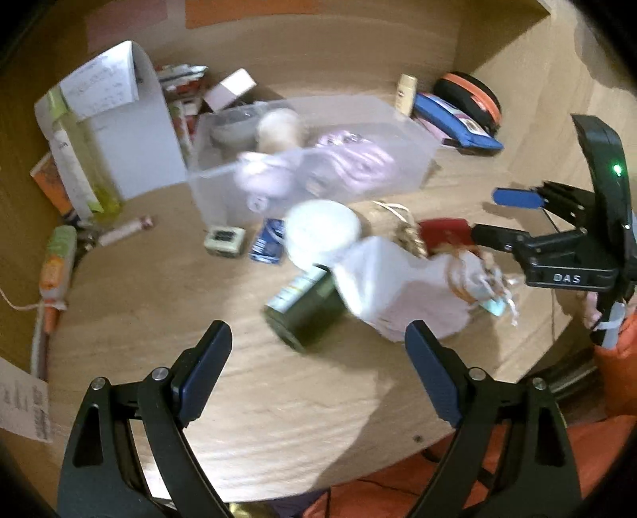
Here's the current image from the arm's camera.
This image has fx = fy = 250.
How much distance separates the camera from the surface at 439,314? 5.8 inches
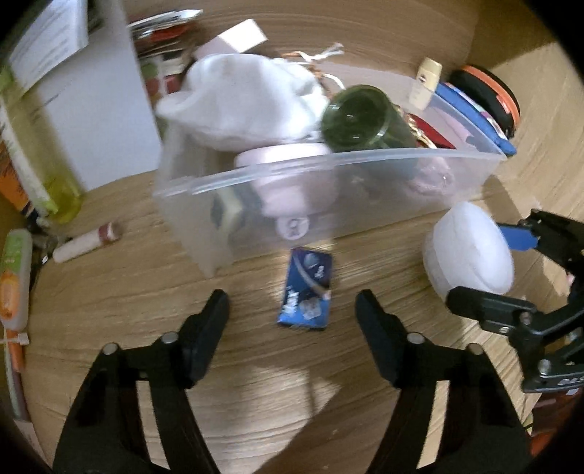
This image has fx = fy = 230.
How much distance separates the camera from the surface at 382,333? 3.0 inches
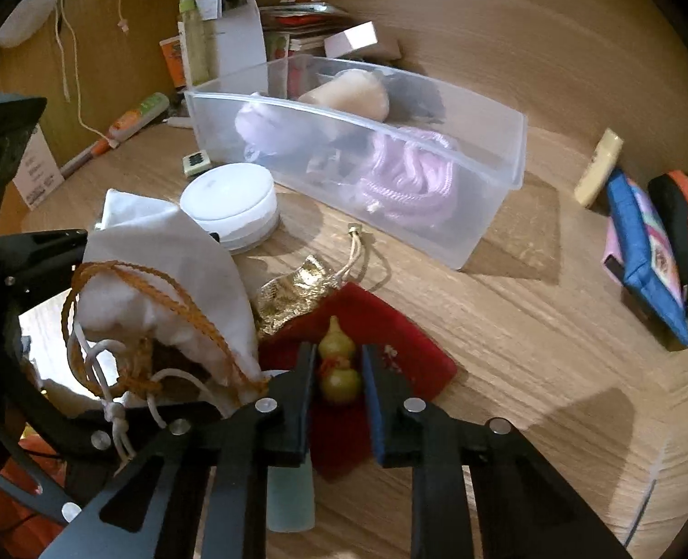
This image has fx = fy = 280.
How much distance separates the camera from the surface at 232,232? 6.1 inches
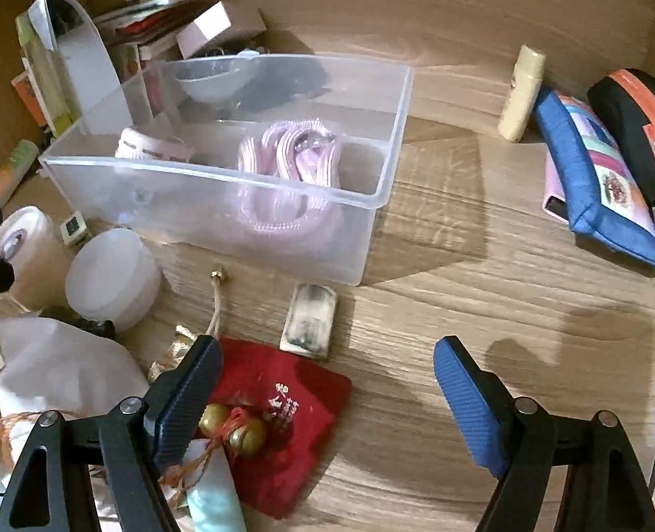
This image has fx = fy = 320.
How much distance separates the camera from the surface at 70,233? 7.9 inches
